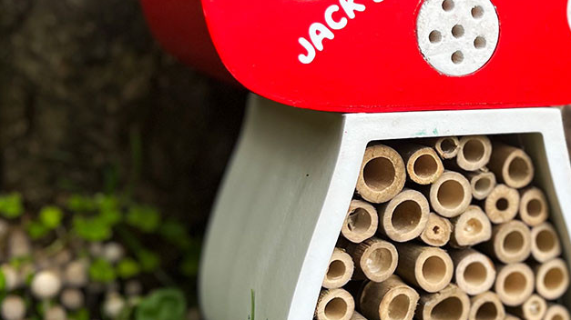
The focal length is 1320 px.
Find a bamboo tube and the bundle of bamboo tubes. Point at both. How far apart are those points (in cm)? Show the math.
Bamboo tube: at (389, 304), depth ≈ 50.6 cm
Bundle of bamboo tubes: at (440, 279), depth ≈ 51.4 cm
Gap in the image plane ≈ 2.1 cm
Depth gap = 51.4 − 50.6 = 0.8 cm
Distance = √(gap in the image plane² + depth gap²) = √(2.1² + 0.8²) = 2.2 cm
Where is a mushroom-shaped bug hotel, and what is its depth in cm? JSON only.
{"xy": [405, 63], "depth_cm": 49.1}
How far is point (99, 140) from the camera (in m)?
0.629
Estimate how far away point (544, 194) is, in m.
0.540
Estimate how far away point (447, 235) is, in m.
0.516
